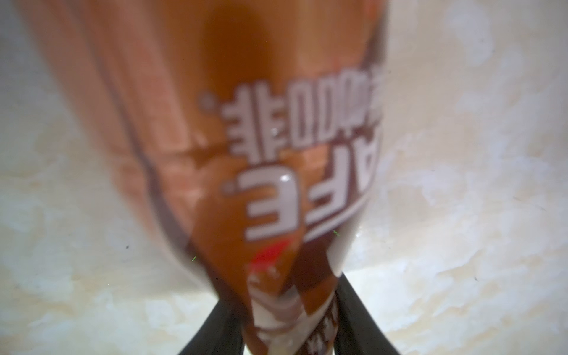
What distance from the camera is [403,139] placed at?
0.086 meters

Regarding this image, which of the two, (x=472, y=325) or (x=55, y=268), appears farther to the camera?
(x=472, y=325)

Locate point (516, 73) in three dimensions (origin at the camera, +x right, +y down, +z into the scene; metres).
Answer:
(0.097, -0.037, 0.083)

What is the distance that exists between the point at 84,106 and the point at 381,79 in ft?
0.362

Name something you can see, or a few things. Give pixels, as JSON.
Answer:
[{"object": "brown-labelled plastic bottle", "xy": [245, 123]}]

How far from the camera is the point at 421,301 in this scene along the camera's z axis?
112 mm

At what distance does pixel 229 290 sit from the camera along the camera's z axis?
63 mm

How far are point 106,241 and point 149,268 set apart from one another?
0.021 metres

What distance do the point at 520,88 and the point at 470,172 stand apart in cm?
3.7

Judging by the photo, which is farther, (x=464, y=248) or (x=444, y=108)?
(x=464, y=248)

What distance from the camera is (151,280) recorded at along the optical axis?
94mm

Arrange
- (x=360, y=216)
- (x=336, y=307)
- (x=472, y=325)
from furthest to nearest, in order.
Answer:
(x=472, y=325) → (x=360, y=216) → (x=336, y=307)

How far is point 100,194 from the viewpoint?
0.082 metres

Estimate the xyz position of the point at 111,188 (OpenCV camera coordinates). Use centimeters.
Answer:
(-7.3, 0.8, 8.1)

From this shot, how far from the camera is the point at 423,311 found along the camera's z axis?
0.376ft

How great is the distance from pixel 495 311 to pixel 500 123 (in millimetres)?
109

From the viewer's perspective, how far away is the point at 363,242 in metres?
0.098

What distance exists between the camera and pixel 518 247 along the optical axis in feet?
0.354
